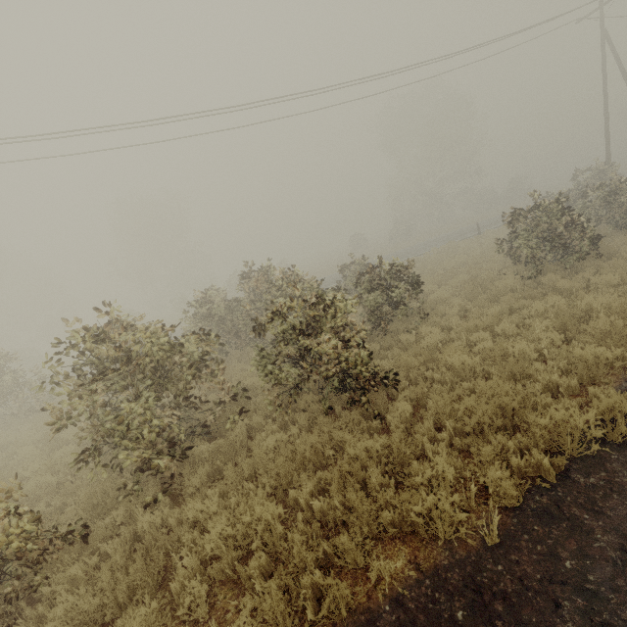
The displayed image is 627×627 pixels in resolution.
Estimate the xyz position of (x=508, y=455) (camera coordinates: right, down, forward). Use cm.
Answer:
(265, 192, 425)

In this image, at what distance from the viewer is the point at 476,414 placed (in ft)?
17.0

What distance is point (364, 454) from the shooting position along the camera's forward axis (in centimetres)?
493

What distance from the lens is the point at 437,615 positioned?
3172 millimetres

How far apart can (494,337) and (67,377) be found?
9.76 metres

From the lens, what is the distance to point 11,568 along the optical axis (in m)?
4.49

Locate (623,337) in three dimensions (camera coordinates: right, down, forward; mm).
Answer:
(5931, 459, 5996)

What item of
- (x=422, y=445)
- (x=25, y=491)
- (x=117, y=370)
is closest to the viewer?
(x=422, y=445)

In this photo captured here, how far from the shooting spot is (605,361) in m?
5.36

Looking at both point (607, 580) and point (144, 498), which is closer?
point (607, 580)

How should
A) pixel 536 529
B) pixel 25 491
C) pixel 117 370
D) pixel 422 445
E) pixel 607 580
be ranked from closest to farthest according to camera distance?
pixel 607 580, pixel 536 529, pixel 422 445, pixel 117 370, pixel 25 491

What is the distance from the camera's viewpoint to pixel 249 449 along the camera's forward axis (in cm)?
705

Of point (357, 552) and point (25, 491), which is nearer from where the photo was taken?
point (357, 552)

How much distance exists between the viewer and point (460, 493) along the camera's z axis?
409cm

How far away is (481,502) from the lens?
4.14m

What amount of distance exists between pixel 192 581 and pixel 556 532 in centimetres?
432

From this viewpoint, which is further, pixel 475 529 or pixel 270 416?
pixel 270 416

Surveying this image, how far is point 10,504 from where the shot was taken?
452 cm

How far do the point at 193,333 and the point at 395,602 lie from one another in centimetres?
609

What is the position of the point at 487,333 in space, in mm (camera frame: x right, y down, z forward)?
(4323, 499, 7793)

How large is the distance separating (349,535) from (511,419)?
3.10m

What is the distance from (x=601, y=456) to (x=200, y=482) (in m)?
6.25
